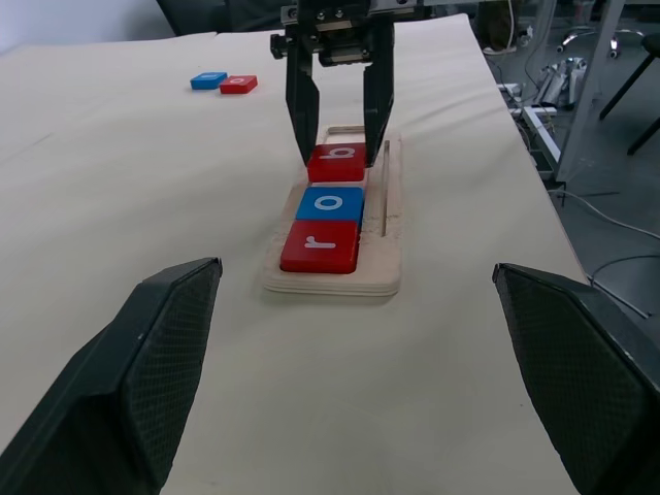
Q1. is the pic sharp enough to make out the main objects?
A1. Yes, the main objects on the table are clear and evenly lit.

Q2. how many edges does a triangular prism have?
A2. A triangular prism has nine edges.

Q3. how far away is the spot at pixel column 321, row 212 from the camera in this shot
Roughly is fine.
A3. ~0.20 m

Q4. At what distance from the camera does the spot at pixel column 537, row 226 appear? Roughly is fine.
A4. ~0.20 m

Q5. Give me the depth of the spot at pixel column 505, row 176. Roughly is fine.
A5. ~0.24 m

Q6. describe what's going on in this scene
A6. A black robot gripper across the table is at a red lettered block on a light wooden board, which also holds a blue block and another red one. Two more small blocks, one blue and one red, lie farther back on the pale tabletop. Dark gripper fingers frame the near edges of the view, and there are cables and metal framing on the right.

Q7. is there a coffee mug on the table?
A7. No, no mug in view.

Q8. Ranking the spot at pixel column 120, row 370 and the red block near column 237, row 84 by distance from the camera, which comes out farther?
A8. the red block near column 237, row 84

